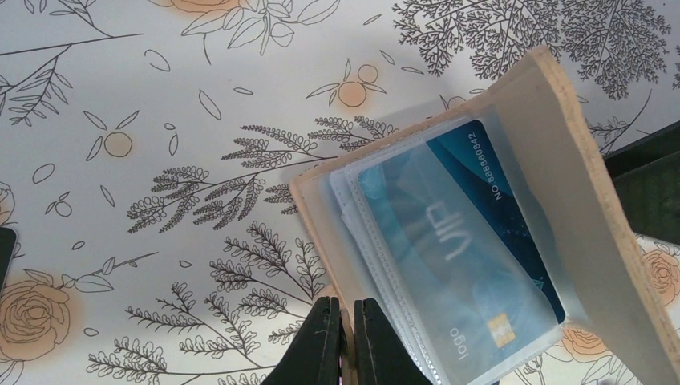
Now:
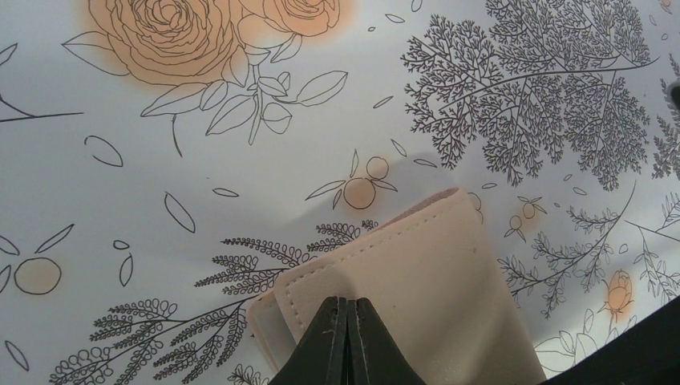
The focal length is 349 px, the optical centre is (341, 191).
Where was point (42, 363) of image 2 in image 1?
[122, 203]
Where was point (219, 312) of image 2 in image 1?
[239, 180]
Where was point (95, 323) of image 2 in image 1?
[154, 180]
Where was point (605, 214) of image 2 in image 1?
[611, 122]
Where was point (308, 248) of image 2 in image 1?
[308, 136]
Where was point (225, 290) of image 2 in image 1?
[244, 164]
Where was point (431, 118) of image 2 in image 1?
[418, 32]
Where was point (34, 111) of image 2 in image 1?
[113, 33]
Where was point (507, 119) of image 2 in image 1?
[496, 32]
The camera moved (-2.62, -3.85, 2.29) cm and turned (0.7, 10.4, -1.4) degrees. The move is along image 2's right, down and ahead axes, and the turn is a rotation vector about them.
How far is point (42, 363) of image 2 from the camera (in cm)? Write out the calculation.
In image 1: (122, 203)
Lens distortion: small
Corrected for the turn = (122, 203) rotated by (-0.7, -10.4, 1.4) degrees = (21, 202)
Parallax in y = 202 − 363 = -161 px
Pixels from centre = 202 − 191 = 11 px
Depth = (focal length × move down − pixels from centre × move ahead) / parallax = (349 × (-3.85) − 11 × 2.29) / (-161) = (-1343.65 − 25.19) / (-161) = -1368.84 / (-161) = 8.5 cm
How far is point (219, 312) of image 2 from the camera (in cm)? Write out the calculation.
In image 1: (239, 180)
Lens distortion: small
Corrected for the turn = (239, 180) rotated by (-0.7, -10.4, 1.4) degrees = (166, 180)
Parallax in y = 180 − 312 = -132 px
Pixels from centre = 180 − 191 = -11 px
Depth = (focal length × move down − pixels from centre × move ahead) / parallax = (349 × (-3.85) − (-11) × 2.29) / (-132) = (-1343.65 − (-25.19)) / (-132) = -1318.46 / (-132) = 10.0 cm
